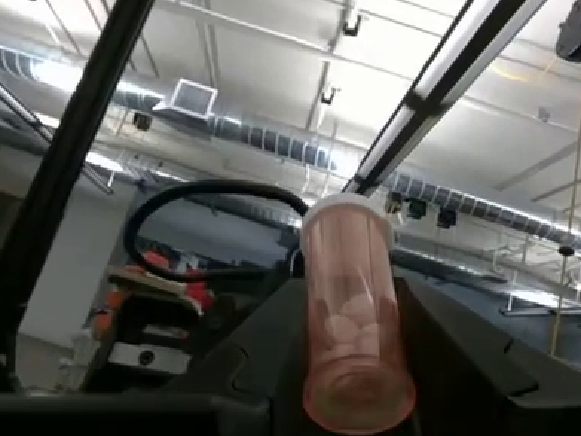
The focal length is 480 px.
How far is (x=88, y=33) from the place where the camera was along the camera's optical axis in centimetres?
357.6

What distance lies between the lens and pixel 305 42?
3.165 m

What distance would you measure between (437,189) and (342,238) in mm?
4170

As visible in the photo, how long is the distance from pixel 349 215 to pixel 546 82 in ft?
10.694

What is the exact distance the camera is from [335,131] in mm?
3954

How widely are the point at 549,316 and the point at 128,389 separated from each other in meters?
5.770

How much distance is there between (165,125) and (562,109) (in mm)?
3187

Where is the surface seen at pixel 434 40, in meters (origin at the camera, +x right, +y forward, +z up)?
(0.856, 2.803, 1.049)

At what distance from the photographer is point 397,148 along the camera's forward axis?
2.785m

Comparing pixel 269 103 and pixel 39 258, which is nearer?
pixel 39 258

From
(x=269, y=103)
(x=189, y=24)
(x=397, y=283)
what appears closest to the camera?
(x=397, y=283)

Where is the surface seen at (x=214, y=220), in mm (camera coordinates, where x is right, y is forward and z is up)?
(-831, 5321, -31)

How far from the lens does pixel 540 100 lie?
9.874ft

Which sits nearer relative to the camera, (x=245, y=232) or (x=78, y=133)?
(x=78, y=133)

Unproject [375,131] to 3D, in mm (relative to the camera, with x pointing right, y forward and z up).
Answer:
(672, 3773, 682)

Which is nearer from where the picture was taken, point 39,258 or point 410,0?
point 39,258

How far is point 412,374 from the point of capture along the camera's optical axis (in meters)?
0.091

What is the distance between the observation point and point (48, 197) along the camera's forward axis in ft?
1.905

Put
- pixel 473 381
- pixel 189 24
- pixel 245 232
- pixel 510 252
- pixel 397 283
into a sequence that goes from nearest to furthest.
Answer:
pixel 473 381 → pixel 397 283 → pixel 189 24 → pixel 510 252 → pixel 245 232

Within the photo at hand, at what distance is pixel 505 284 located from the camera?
4.877 meters

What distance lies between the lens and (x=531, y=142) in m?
3.404

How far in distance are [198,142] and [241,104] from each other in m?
0.720

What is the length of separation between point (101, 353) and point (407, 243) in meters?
4.936
